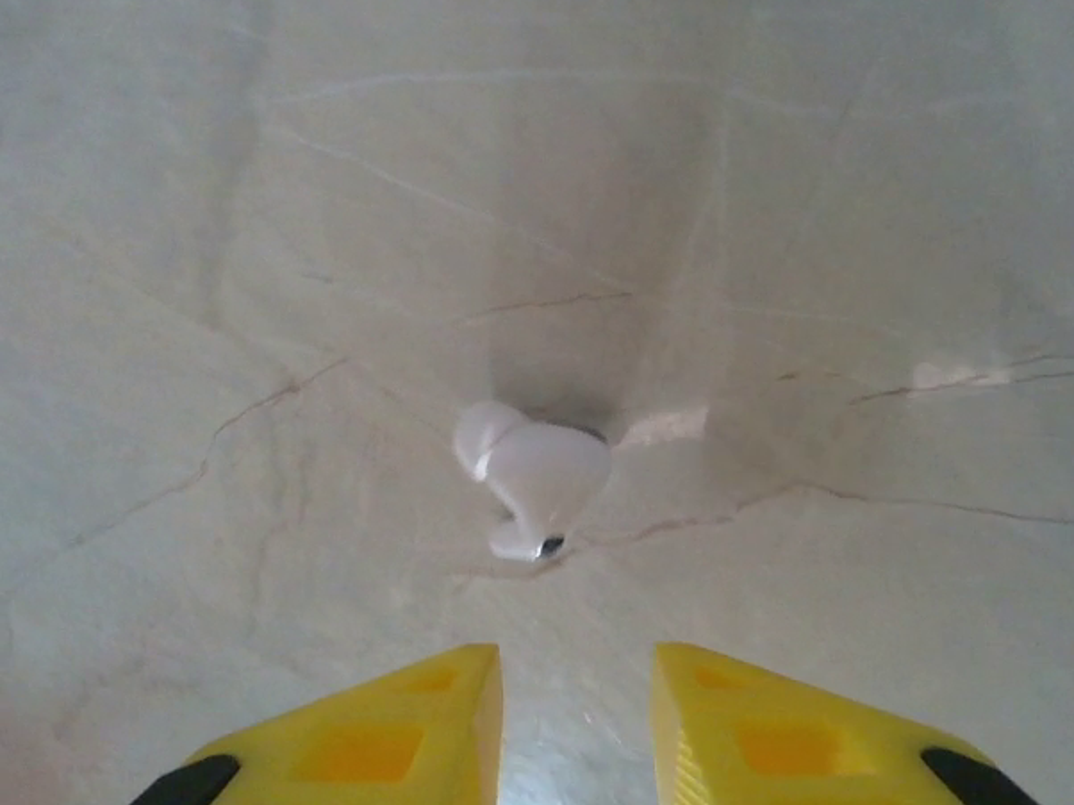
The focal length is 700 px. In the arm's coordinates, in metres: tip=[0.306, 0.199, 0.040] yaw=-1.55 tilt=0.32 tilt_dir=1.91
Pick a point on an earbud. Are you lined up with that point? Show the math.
Earbud: pixel (545, 470)
Where the gripper would land: (622, 541)
Gap right in the image ≈ -0.010 m
Gap up in the image ≈ 0.019 m
Image right, in the arm's axes = (cos(yaw), sin(yaw)) = (cos(-1.55), sin(-1.55)) = (0.021, -1.000)
Image up, in the arm's axes = (-sin(yaw), cos(yaw)) = (1.000, 0.021)
Move = gap right * image right + gap up * image up = -0.010 * (0.021, -1.000) + 0.019 * (1.000, 0.021) = (0.019, 0.010) m
Goal = tip + move = (0.306, 0.199) + (0.019, 0.010) = (0.325, 0.209) m
Distance to move = sqrt(0.019^2 + 0.010^2) = 0.021 m
Lined up (within 0.02 m)? 0.021 >= 0.02, so no
